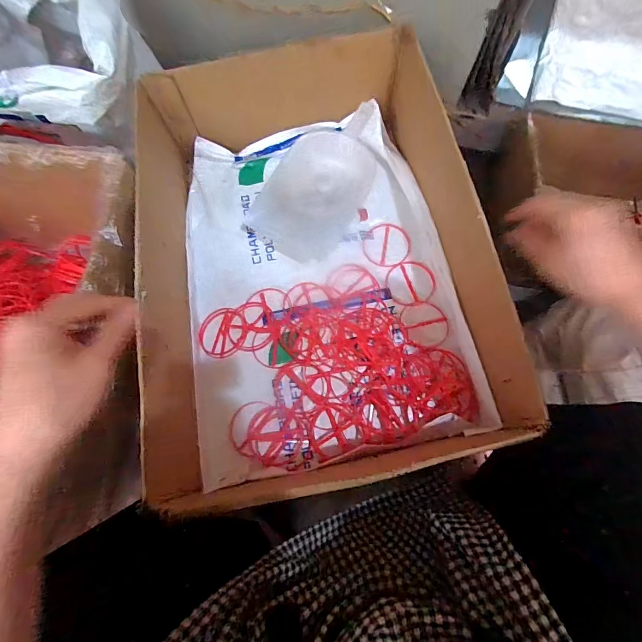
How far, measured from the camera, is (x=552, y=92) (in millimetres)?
633

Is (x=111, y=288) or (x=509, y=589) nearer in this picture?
(x=509, y=589)

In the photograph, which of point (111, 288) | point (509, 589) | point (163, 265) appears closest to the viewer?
point (509, 589)

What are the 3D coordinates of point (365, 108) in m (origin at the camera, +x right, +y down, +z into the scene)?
(0.076, -0.364, 0.628)

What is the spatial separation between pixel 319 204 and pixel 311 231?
0.049 metres

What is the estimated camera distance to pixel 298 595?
0.381m

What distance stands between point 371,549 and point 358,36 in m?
0.728

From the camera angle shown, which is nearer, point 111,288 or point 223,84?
point 111,288

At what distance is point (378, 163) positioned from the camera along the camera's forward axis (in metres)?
0.636

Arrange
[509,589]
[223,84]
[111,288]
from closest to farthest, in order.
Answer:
[509,589], [111,288], [223,84]

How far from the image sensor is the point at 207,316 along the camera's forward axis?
1.985 feet

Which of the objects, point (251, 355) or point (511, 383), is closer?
point (511, 383)

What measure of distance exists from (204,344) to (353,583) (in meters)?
0.386

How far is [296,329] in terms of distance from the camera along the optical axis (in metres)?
0.605

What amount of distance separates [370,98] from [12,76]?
19.47 inches

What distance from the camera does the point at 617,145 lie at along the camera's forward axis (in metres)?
0.808

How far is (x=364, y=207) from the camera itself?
2.111ft

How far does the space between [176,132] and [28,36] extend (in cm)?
23.2

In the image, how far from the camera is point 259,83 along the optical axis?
1.915 feet

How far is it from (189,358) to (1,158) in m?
0.322

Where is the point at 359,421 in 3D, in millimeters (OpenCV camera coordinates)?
(60, 156, 567)

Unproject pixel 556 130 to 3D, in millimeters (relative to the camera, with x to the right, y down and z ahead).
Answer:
(571, -462, 887)

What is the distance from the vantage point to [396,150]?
2.112ft
